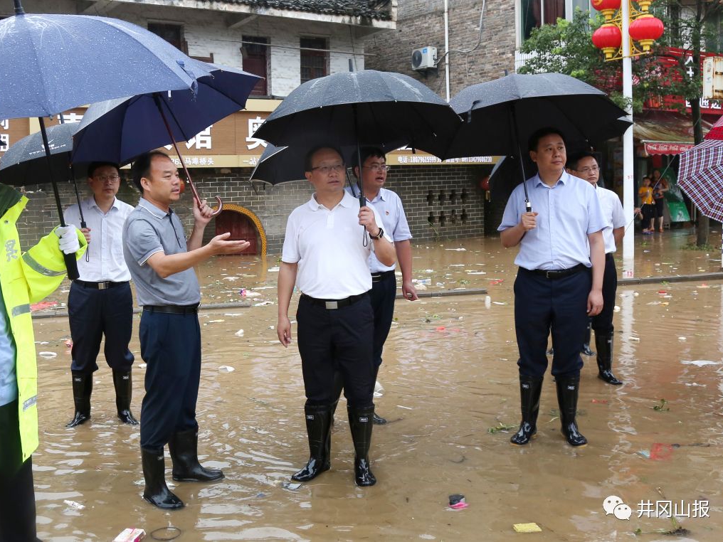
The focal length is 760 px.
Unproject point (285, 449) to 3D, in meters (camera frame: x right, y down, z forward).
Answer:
(-0.50, 1.19, 5.06)

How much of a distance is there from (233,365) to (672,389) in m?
3.95

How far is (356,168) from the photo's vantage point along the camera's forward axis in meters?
5.31

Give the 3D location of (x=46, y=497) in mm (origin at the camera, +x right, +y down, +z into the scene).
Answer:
(-1784, 1284, 4314)

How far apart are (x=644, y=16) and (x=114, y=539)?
14.2 meters

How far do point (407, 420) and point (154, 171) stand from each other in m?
2.62

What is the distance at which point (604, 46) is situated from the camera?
50.5 ft

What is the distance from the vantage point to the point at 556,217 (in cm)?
489

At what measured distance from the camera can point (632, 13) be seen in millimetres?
15334

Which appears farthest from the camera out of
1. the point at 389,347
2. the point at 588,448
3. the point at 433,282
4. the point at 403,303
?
the point at 433,282

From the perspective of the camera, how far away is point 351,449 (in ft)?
16.6

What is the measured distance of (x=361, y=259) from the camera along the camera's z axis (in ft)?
14.5

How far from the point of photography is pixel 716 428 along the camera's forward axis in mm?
5150

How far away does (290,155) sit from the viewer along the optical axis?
17.7 feet

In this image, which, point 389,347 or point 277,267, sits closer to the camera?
point 389,347

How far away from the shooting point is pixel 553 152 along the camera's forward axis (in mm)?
4856

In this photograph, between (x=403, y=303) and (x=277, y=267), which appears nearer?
(x=403, y=303)

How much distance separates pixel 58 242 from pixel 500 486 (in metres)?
2.68

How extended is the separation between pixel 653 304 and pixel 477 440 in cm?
608

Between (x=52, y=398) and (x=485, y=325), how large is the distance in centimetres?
487

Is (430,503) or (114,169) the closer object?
(430,503)

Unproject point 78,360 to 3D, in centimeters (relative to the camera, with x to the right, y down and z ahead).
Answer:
(-204, 64, 548)

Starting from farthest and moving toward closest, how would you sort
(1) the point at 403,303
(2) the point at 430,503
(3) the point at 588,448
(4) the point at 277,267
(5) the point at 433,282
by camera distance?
(4) the point at 277,267, (5) the point at 433,282, (1) the point at 403,303, (3) the point at 588,448, (2) the point at 430,503
